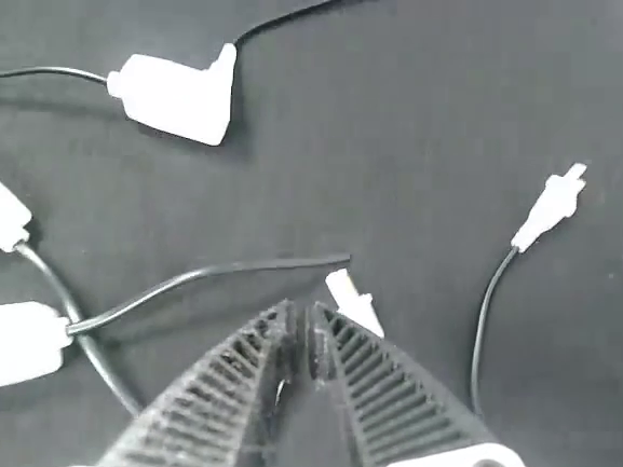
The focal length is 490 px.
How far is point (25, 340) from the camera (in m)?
0.195
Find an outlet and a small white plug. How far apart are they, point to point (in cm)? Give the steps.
Outlet: at (174, 97), depth ≈ 23.3 cm
Small white plug: at (351, 301), depth ≈ 22.8 cm
Gap across the image ≈ 12.7 cm
Depth gap = 23.3 - 22.8 = 0.5 cm
Total distance = √(gap across the image² + depth gap²) = √(12.7² + 0.5²) = 12.7 cm
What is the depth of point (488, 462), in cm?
7.9
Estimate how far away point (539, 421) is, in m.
0.219
